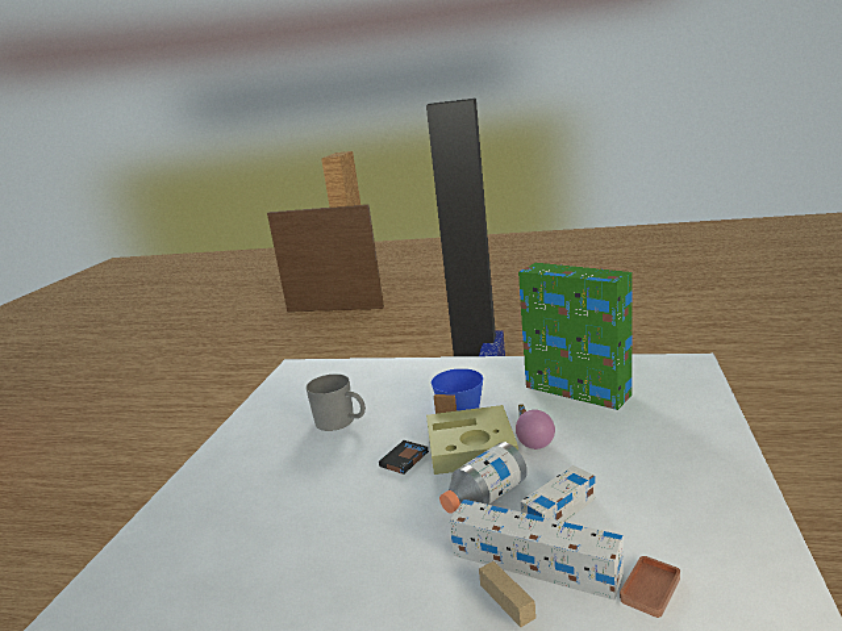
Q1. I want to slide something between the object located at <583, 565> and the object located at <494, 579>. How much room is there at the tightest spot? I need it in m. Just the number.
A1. 0.016

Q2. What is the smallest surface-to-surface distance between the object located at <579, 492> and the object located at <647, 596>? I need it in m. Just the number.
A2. 0.120

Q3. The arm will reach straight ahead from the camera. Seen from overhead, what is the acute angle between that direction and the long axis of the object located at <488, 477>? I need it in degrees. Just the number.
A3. 52

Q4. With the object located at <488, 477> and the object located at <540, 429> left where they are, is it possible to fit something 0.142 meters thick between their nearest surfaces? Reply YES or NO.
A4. NO

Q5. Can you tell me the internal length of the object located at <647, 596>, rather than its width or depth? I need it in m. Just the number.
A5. 0.070

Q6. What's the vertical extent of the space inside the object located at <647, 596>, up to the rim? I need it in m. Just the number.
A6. 0.008

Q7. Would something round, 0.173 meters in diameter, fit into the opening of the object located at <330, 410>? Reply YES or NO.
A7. NO

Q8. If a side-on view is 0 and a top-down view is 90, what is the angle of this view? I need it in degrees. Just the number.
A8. 20

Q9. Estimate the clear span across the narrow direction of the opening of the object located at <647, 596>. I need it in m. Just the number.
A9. 0.043

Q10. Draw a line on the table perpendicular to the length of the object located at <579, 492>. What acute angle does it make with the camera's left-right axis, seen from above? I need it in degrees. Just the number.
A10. 54

